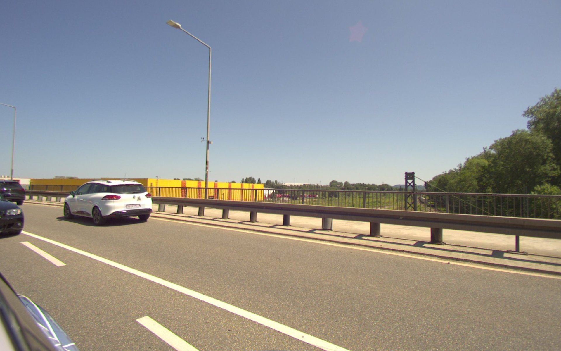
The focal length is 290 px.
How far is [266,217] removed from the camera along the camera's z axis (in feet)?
35.4

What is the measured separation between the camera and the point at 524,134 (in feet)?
206

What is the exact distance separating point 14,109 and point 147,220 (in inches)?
1164

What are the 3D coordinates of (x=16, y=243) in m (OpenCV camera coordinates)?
(-6.07, 1.57, 6.81)

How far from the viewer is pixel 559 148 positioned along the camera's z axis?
6428 cm

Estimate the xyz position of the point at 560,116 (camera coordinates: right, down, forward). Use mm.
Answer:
(62118, -12278, 63703)

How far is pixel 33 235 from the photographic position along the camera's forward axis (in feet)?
25.5

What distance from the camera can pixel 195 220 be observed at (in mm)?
10236

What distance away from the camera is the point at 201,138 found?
15.9 metres

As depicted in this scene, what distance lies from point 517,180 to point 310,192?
74121 millimetres

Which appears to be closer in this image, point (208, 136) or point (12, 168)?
point (208, 136)

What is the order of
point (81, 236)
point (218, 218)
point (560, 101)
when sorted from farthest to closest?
point (560, 101)
point (218, 218)
point (81, 236)

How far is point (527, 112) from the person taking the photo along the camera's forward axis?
239 ft

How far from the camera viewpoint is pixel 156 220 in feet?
34.2

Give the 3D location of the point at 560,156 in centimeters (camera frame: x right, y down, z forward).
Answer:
(6351, -394, 6510)

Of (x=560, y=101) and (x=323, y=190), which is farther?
(x=560, y=101)

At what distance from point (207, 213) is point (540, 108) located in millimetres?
90034

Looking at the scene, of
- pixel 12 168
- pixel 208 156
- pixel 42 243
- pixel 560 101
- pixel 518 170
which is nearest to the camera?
pixel 42 243

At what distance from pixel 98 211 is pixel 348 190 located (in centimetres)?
833

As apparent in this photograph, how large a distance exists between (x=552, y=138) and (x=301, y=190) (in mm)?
81888

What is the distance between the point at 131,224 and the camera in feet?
31.8

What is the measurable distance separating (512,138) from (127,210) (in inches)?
3267

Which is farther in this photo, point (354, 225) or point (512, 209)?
point (512, 209)
